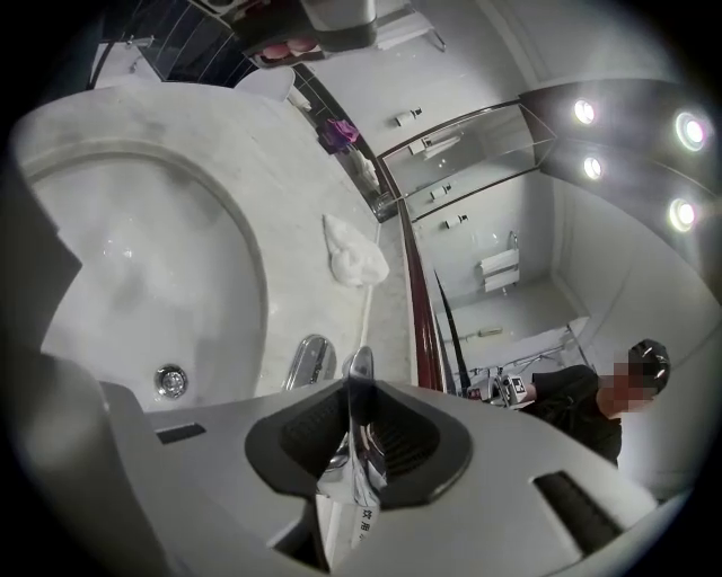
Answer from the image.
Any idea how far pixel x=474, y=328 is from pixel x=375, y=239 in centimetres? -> 149.3 centimeters
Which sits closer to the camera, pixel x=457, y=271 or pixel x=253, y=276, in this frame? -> Pixel x=253, y=276
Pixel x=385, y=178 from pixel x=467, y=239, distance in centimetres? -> 82.9 centimeters
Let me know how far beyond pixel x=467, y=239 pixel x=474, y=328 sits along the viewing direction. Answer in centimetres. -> 27.5 centimeters
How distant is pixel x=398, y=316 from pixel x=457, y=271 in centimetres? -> 139.1 centimeters
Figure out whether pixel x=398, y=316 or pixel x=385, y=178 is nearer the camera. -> Pixel x=398, y=316
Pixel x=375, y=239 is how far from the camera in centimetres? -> 59.0 centimeters
